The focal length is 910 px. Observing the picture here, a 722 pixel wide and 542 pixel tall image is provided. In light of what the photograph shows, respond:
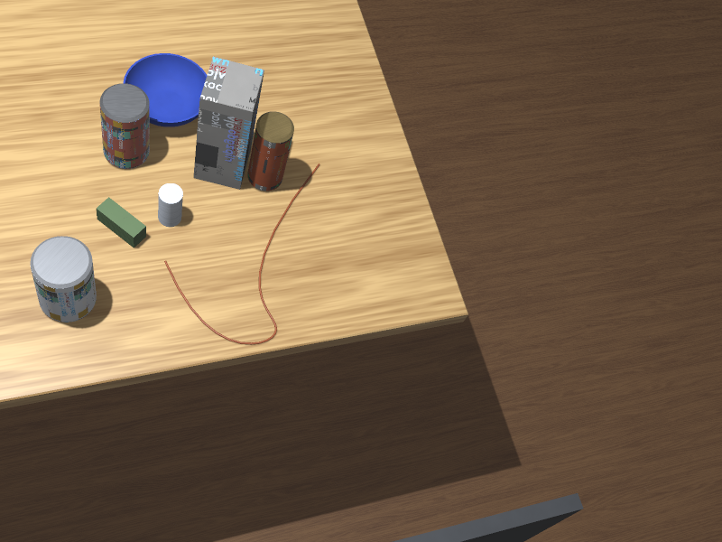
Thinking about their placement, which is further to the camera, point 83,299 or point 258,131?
point 258,131

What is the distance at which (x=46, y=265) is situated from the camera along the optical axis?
3.707 feet

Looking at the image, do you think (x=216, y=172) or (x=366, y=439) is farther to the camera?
(x=366, y=439)

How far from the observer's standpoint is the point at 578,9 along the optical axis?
9.000 feet

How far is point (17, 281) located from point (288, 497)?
867mm

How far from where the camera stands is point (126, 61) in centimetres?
143.0

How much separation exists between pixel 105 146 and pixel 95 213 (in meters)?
0.098

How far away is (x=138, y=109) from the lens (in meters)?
1.248

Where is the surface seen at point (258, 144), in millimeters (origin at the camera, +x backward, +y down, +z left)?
(-1279, -176, 143)

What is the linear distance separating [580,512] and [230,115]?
1272 mm

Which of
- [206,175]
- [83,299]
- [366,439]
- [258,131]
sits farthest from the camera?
[366,439]

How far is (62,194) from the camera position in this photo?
1302mm

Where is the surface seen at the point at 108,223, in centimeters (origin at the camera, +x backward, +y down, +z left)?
(-127.9, -6.6, 35.3)

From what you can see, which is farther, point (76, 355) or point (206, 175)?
point (206, 175)

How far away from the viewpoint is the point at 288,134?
4.151 feet

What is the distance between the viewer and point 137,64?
1.381 meters

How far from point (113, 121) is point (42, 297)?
0.258 metres

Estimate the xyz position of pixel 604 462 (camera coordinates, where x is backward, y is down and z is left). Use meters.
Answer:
(-2.081, 0.434, -0.553)

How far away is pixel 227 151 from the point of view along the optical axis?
1284 mm

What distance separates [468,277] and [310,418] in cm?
54.1

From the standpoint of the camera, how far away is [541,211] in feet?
7.773

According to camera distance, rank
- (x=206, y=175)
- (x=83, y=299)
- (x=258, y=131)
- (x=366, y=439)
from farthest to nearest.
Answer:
(x=366, y=439) → (x=206, y=175) → (x=258, y=131) → (x=83, y=299)

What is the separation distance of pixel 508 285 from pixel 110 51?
46.15 inches
